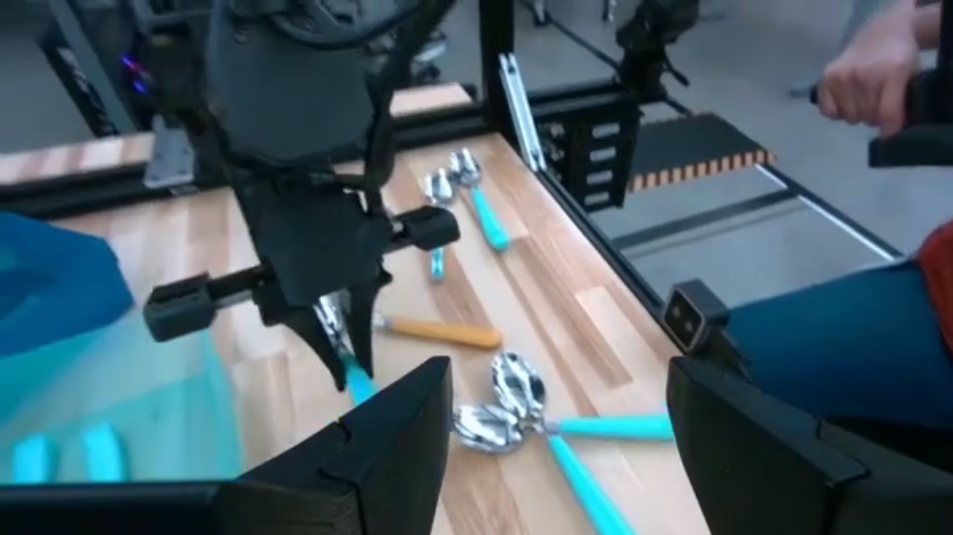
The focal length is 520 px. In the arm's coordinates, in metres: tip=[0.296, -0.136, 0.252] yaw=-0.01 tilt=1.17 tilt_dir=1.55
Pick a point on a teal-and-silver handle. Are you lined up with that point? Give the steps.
Teal-and-silver handle: at (591, 497)
Going straight down, the gripper lands: below the picture
Gap right in the picture ≈ 0.047 m
Gap up in the picture ≈ 0.092 m
Picture right, in the arm's axes = (cos(yaw), sin(yaw)) = (cos(-0.01), sin(-0.01)) = (1.000, -0.010)
Picture up, in the arm's axes = (-sin(yaw), cos(yaw)) = (0.010, 1.000)
Move = gap right * picture right + gap up * picture up = 0.047 * (1.000, -0.010) + 0.092 * (0.010, 1.000) = (0.048, 0.092) m
Target = tip + move = (0.296, -0.136) + (0.048, 0.092) = (0.344, -0.044) m
Length of the move = sqrt(0.048^2 + 0.092^2) = 0.104 m
Lined up (within 0.02 m)? 0.104 >= 0.02, so no
